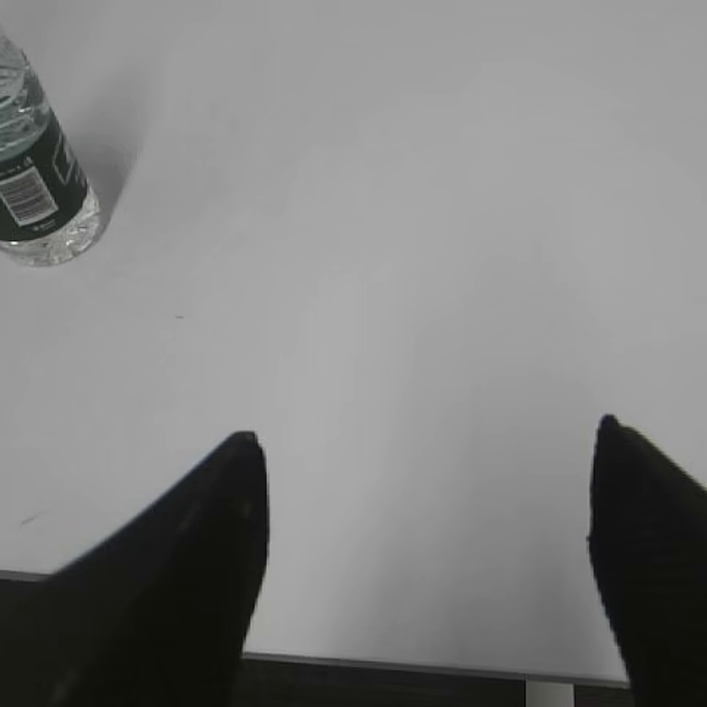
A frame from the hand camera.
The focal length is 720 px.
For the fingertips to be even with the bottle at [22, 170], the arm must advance 262 millimetres.
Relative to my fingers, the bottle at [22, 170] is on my left.
